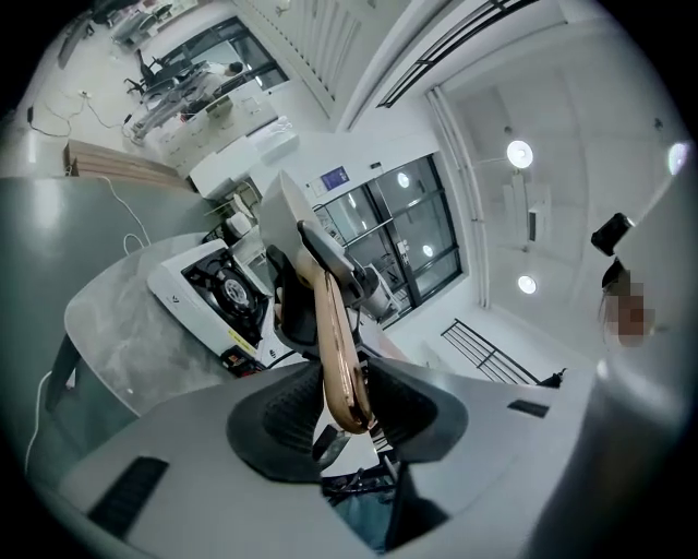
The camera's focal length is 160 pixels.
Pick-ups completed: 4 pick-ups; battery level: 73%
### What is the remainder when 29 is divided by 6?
The remainder is 5, because 6 times 4 is 24.

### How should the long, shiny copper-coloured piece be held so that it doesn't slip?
Grip it firmly on both sides and keep it steady while moving.

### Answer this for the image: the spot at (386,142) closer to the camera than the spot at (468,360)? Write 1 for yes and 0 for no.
1

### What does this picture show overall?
A fisheye view of a bright white indoor room, with a gripper in front and a table and windows beyond it.

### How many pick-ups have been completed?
4 pick-ups

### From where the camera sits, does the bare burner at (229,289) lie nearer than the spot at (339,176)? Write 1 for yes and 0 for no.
1

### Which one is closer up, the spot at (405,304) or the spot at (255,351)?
The spot at (255,351)

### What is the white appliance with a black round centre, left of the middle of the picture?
A portable gas stove

